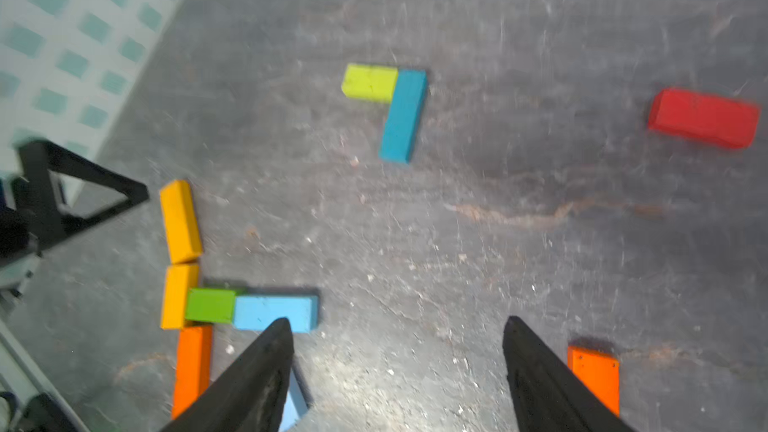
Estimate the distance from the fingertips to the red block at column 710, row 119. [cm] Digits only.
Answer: 28.7
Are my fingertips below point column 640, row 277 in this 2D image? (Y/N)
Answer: Y.
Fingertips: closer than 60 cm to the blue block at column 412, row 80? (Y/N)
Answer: Y.
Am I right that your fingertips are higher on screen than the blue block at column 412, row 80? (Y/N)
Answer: N.
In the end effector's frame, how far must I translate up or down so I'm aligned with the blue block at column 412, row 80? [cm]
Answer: up 4.3
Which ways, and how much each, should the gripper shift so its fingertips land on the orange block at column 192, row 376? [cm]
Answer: left 20.6, then down 20.1, then forward 10.6
